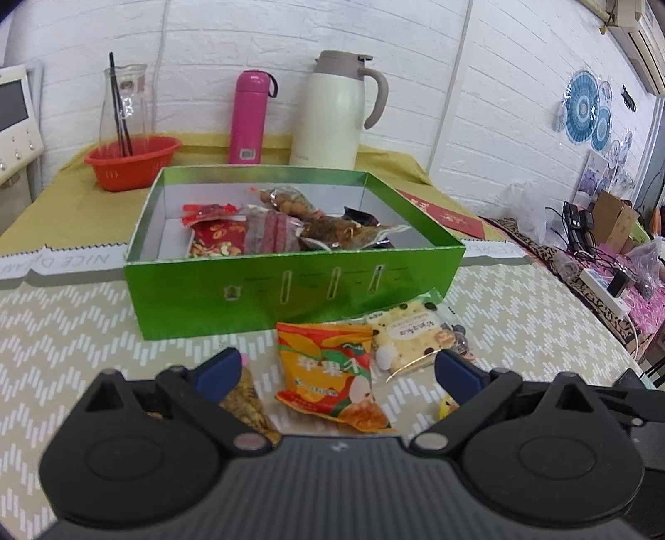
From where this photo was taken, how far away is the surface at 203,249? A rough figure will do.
259 millimeters

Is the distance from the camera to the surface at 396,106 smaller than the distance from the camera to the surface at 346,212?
No

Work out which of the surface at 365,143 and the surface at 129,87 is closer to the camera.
The surface at 129,87

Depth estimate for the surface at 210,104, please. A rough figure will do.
511 millimeters

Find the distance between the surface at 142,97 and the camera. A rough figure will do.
370 millimeters

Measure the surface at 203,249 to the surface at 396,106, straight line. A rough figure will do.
597 millimeters

